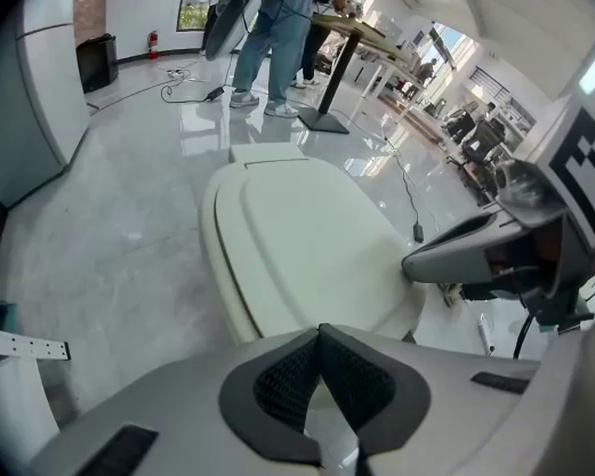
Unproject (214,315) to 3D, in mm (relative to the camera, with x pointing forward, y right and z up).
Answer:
(449, -242, -218)

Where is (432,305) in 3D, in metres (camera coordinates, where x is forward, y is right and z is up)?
(0.618, 0.613, -0.311)

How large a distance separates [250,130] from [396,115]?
3.18 m

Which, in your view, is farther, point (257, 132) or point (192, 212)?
point (257, 132)

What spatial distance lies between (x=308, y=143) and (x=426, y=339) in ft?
3.96

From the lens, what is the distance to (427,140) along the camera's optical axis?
2.50 meters

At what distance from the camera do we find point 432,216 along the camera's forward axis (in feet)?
3.30

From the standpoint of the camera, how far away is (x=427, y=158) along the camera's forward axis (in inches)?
69.63

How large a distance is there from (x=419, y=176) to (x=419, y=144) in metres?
1.27

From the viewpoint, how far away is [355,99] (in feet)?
6.80

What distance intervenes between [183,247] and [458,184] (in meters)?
3.06

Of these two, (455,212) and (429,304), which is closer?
(429,304)

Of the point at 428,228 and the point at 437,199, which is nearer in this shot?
the point at 428,228

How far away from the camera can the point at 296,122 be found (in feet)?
3.62

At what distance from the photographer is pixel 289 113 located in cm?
110.0

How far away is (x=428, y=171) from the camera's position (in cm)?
148.5

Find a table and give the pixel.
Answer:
(361,31)

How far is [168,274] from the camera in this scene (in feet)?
1.52
